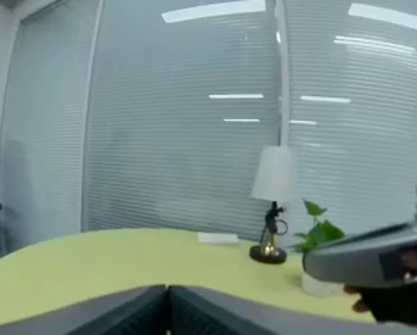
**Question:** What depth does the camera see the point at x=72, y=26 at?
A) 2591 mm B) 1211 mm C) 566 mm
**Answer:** B)

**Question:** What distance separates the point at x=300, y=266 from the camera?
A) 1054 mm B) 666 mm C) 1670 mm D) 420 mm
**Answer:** B)

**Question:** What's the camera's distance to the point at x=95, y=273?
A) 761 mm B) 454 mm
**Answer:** B)

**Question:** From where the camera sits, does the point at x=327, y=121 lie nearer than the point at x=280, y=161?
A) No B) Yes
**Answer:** A)

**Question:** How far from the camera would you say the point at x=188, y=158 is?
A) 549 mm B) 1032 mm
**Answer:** B)

